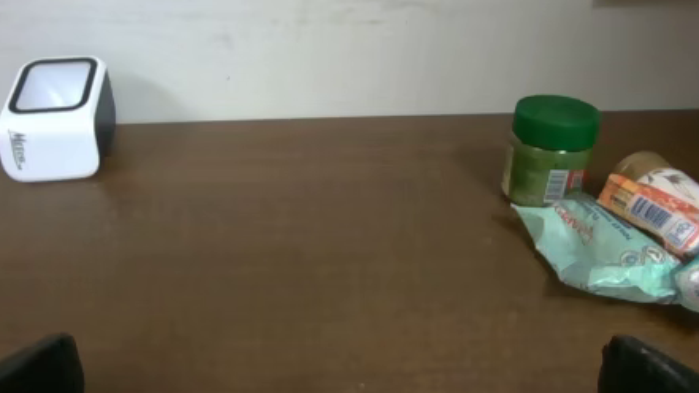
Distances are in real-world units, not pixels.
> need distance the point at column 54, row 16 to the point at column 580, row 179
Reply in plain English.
It's about 560 millimetres.
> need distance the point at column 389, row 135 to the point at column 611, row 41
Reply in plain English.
It's about 290 millimetres.
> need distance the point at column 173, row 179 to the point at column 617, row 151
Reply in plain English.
It's about 461 millimetres.
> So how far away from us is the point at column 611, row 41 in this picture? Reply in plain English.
The depth is 608 millimetres.
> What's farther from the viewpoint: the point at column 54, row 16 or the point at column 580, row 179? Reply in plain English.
The point at column 54, row 16 is further.
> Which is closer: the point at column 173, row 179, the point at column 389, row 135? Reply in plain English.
I'd say the point at column 173, row 179.
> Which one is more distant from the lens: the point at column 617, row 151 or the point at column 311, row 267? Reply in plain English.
The point at column 617, row 151, it's more distant.
